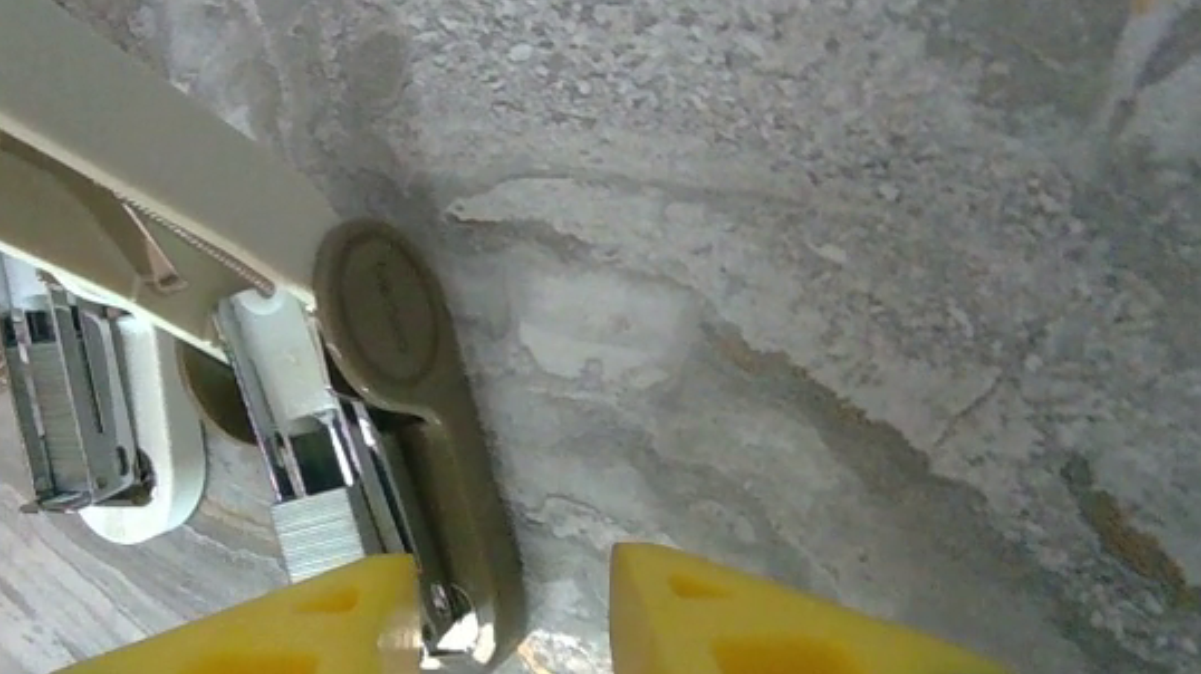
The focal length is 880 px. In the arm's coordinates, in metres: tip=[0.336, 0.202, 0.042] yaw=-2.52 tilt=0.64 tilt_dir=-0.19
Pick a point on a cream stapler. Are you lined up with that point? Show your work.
Cream stapler: pixel (141, 248)
Going straight down, the gripper lands at: (602, 525)
Offset right in the picture ≈ -0.046 m
Offset up in the picture ≈ 0.038 m
Picture right, in the arm's axes = (cos(yaw), sin(yaw)) = (cos(-2.52), sin(-2.52)) = (-0.813, -0.582)
Picture up, in the arm's axes = (-sin(yaw), cos(yaw)) = (0.582, -0.813)
Move = offset right × picture right + offset up × picture up = -0.046 × (-0.813, -0.582) + 0.038 × (0.582, -0.813) = (0.060, -0.004) m
Target = tip + move = (0.336, 0.202) + (0.060, -0.004) = (0.396, 0.198) m
Length of the move = √(0.060² + (-0.004)²) = 0.060 m
Lined up (within 0.02 m)? 0.060 ≥ 0.02, so no
